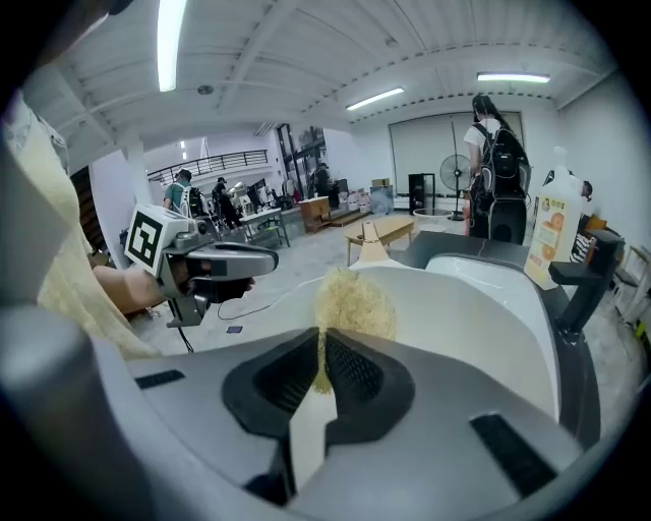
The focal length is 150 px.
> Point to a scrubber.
[354, 303]
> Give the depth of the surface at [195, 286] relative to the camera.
Approximately 16 centimetres
